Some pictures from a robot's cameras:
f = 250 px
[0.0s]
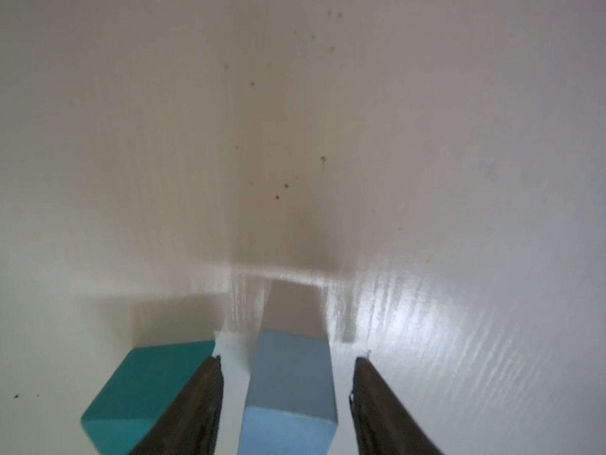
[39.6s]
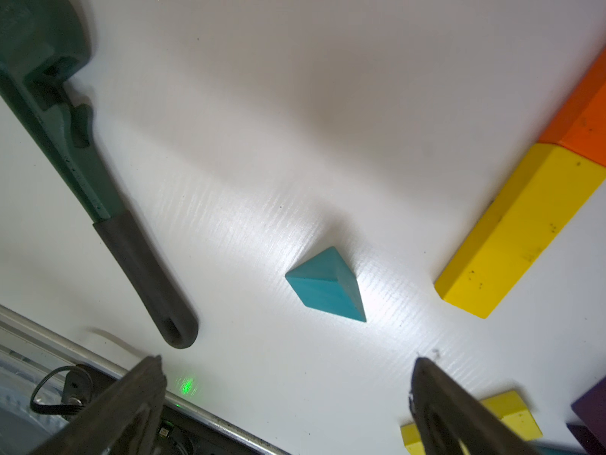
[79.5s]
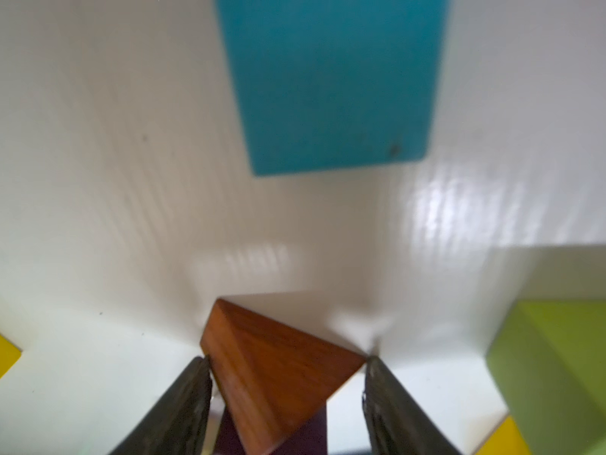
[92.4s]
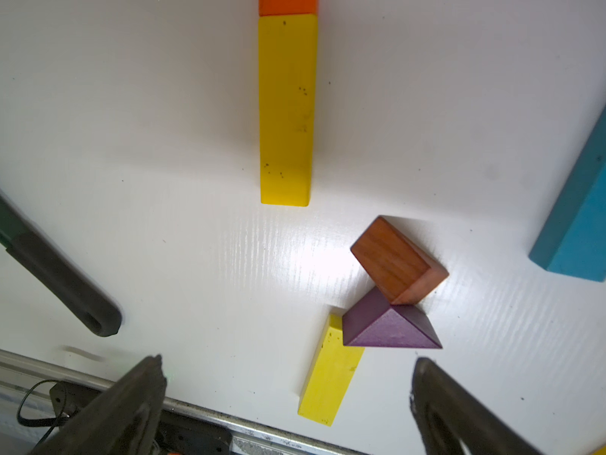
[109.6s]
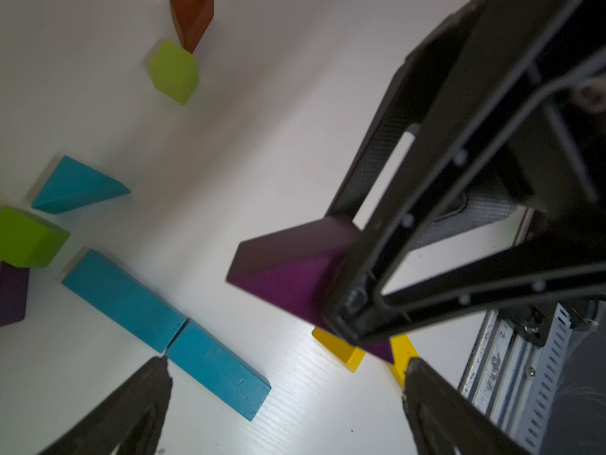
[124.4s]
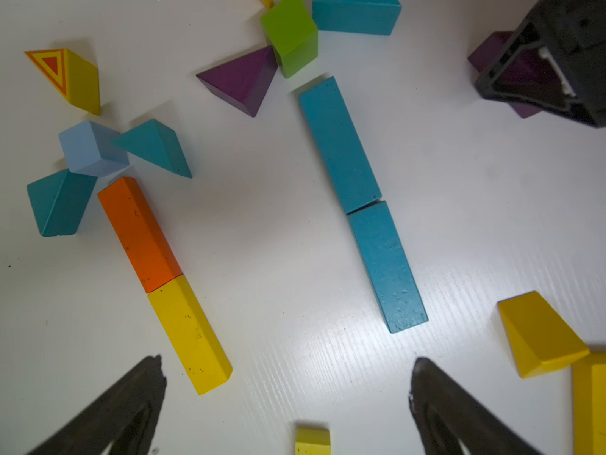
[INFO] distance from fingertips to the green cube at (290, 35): 18.6 cm
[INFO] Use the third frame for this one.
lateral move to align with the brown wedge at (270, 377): 0.5 cm to the left
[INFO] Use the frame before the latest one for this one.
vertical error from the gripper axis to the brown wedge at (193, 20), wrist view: 14.0 cm up
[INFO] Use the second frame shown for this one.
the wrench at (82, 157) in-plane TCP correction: 12.3 cm to the left, 5.4 cm up
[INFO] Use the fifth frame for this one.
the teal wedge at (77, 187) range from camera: 18.6 cm
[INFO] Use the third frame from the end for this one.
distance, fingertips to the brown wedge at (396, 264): 8.7 cm
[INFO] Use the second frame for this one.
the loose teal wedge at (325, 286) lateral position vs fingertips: 2.1 cm to the right
